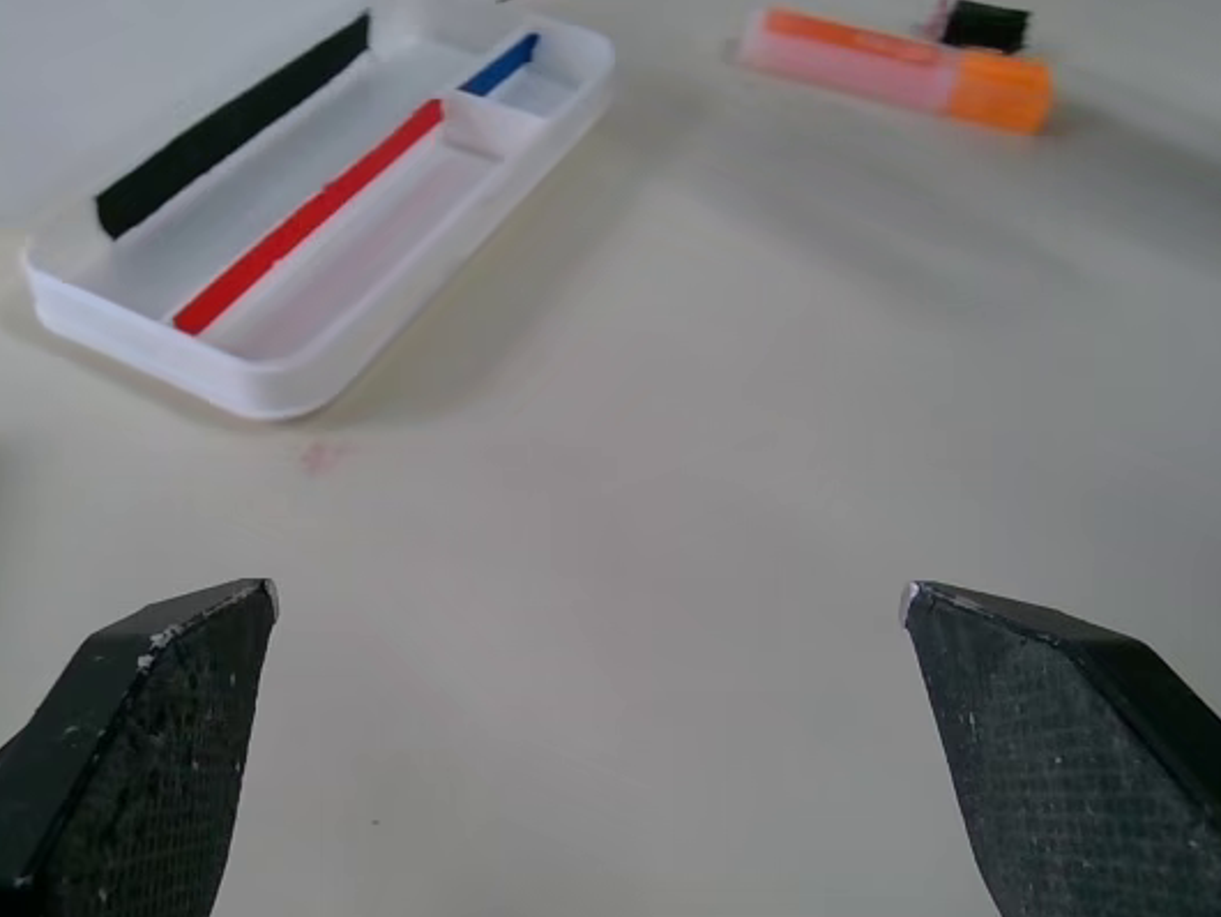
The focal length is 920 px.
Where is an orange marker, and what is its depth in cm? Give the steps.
Location: (977, 86)
Edges: (744, 39), (1051, 101)
Apparent span = sqrt((1051 - 744)^2 + (101 - 39)^2) = 313 px
Actual span ≈ 11.8 cm
Depth = focal length * actual span / apparent span = 920 * 11.8 / 313 = 34.7 cm
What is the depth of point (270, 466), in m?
0.209
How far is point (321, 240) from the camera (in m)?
0.256
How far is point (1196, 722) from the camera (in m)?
0.066
